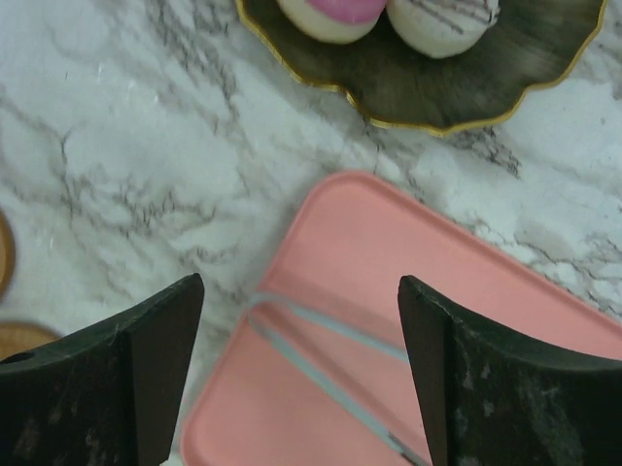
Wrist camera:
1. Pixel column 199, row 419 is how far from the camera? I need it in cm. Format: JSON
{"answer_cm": 24.2}
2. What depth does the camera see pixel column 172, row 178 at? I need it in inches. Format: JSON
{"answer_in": 9.1}
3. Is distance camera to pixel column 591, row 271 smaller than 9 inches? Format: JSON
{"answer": false}
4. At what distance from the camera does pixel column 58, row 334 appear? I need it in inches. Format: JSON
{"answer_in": 8.9}
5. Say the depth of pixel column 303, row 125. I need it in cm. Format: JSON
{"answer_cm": 24.4}
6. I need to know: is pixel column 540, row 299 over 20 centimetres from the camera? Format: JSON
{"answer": true}
